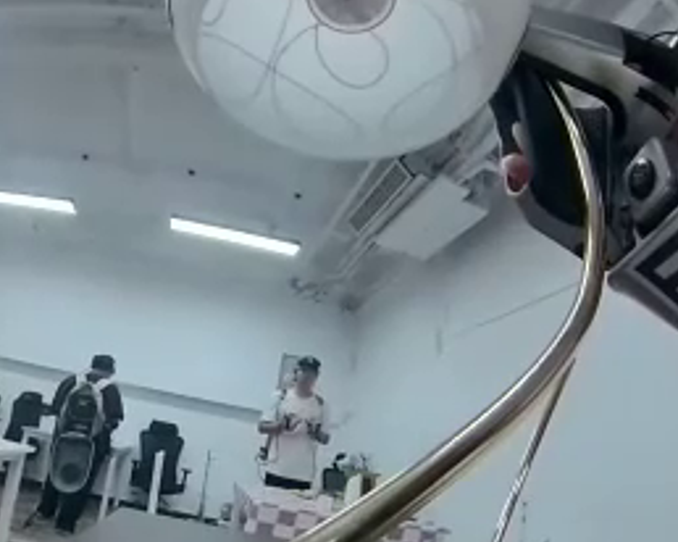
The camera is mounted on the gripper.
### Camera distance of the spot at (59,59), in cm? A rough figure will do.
Looks like 229 cm.

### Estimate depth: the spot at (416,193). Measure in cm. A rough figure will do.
Around 304 cm.

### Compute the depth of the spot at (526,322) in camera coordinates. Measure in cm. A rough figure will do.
It's about 269 cm away.

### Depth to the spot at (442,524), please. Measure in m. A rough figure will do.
Depth: 2.61 m.

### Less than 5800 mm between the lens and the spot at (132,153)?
yep

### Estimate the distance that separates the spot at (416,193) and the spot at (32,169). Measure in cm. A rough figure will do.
About 364 cm.

